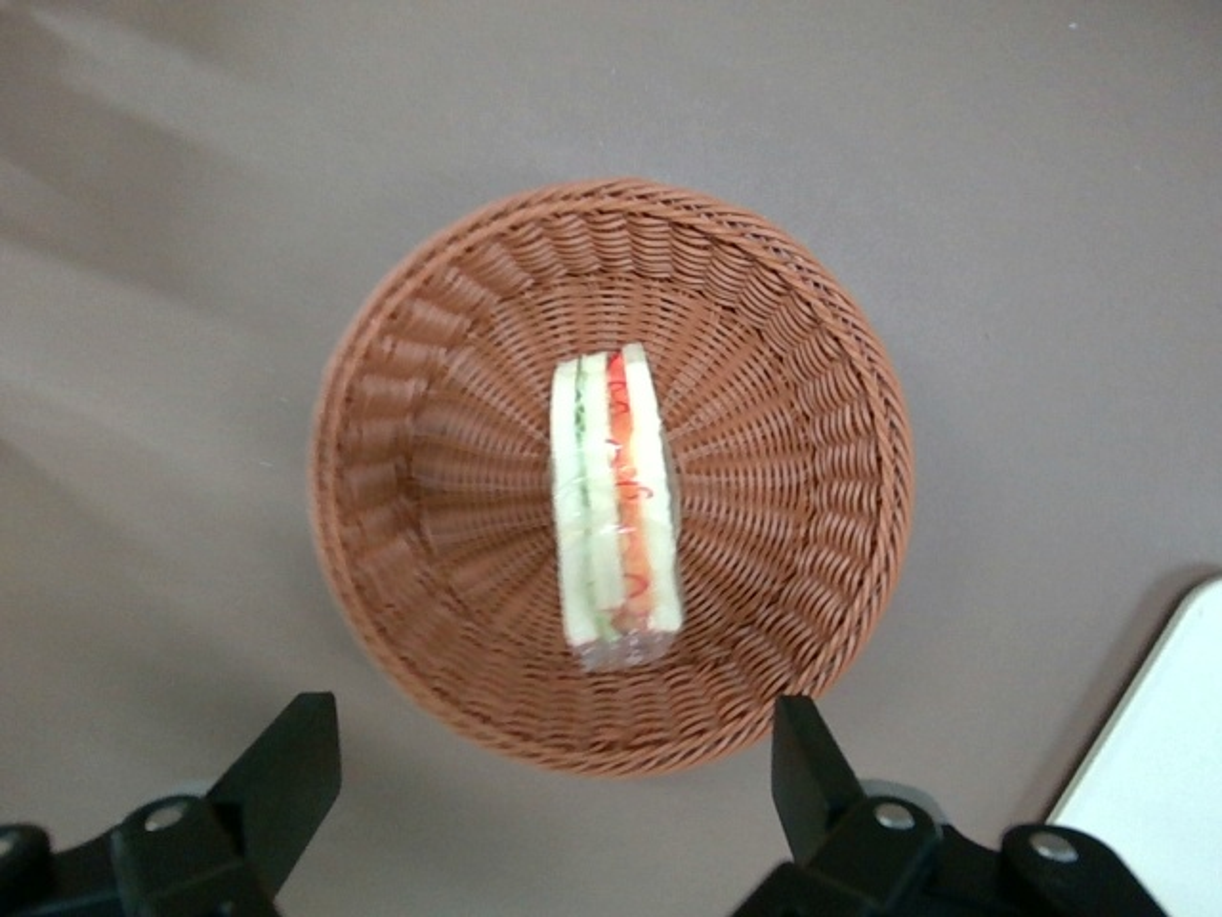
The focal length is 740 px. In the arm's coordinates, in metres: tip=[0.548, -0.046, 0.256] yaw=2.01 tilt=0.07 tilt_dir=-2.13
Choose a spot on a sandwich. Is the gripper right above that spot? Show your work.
Sandwich: at (615, 501)
Where the gripper would land: (597, 562)
Error right in the image ≈ 0.008 m
Error up in the image ≈ 0.022 m
Image right, in the arm's axes = (cos(yaw), sin(yaw)) = (cos(2.01), sin(2.01)) = (-0.425, 0.905)
Image up, in the arm's axes = (-sin(yaw), cos(yaw)) = (-0.905, -0.425)
Move = error right · image right + error up · image up = 0.008 · (-0.425, 0.905) + 0.022 · (-0.905, -0.425) = (-0.023, -0.002) m
Goal = tip + move = (0.548, -0.046) + (-0.023, -0.002) = (0.525, -0.048) m
Length of the move = √((-0.023)² + (-0.002)²) = 0.023 m
Lined up (within 0.02 m)? 0.023 ≥ 0.02, so no
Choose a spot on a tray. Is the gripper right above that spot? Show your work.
Tray: at (1161, 765)
Where the gripper would land: (597, 562)
Error right in the image ≈ 0.315 m
Error up in the image ≈ -0.150 m
Image right, in the arm's axes = (cos(yaw), sin(yaw)) = (cos(2.01), sin(2.01)) = (-0.425, 0.905)
Image up, in the arm's axes = (-sin(yaw), cos(yaw)) = (-0.905, -0.425)
Move = error right · image right + error up · image up = 0.315 · (-0.425, 0.905) + (-0.150) · (-0.905, -0.425) = (0.002, 0.349) m
Goal = tip + move = (0.548, -0.046) + (0.002, 0.349) = (0.550, 0.303) m
Length of the move = √(0.002² + 0.349²) = 0.349 m
Lined up (within 0.02 m)? 0.349 ≥ 0.02, so no
